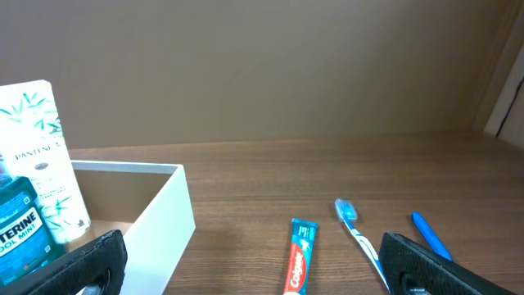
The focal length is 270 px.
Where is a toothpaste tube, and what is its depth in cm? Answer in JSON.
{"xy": [304, 228], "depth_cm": 34.8}
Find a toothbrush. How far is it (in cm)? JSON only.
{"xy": [346, 212], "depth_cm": 37.2}
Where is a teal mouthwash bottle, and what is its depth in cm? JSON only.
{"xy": [29, 249], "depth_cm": 26.3}
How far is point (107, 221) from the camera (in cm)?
38.4
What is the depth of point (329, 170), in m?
0.496
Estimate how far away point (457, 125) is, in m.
0.630
